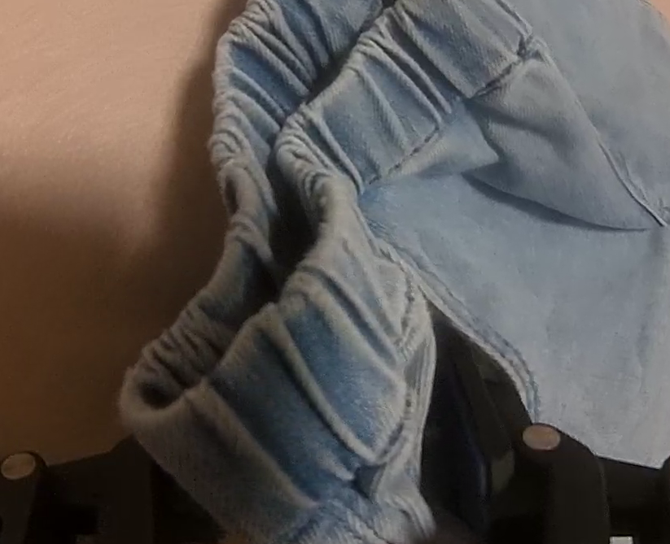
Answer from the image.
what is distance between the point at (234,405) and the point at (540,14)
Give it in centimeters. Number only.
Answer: 19.1
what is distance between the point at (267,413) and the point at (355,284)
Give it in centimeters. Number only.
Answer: 2.0
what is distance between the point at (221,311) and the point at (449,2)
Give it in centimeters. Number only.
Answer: 7.8
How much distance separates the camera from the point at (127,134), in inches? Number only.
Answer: 4.0
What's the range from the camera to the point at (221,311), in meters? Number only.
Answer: 0.065
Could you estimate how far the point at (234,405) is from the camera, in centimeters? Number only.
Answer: 6.0
